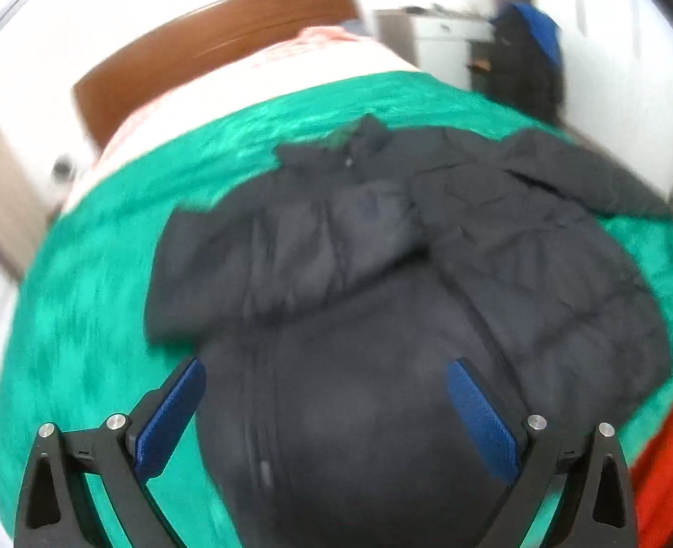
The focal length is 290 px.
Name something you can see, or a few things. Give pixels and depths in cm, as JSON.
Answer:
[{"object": "black puffer jacket", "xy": [374, 304], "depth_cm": 24.9}, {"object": "wooden headboard", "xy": [206, 56], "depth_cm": 114.8}, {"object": "green bedspread", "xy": [93, 304], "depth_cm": 36.8}]

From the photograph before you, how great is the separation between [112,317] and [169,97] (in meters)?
1.35

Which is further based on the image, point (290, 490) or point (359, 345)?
point (359, 345)

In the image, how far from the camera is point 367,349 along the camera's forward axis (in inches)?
8.83

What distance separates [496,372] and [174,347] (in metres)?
0.33

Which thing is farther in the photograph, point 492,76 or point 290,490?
point 492,76

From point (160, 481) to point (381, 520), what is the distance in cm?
21.7

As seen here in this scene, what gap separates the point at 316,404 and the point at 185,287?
0.18 meters

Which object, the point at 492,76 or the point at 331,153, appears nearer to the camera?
the point at 331,153

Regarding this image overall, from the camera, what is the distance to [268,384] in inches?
8.93

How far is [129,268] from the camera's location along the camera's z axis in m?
0.41

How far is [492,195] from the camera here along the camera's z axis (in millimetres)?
324

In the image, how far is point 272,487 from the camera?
17.2 centimetres

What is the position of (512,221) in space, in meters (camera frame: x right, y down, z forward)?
(0.197, -0.059, 0.276)

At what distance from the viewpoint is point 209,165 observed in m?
0.59

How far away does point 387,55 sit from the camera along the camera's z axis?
1116 mm

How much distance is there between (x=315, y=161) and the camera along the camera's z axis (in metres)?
0.46

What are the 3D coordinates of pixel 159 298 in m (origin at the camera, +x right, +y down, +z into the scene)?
(-0.192, 0.027, 0.272)
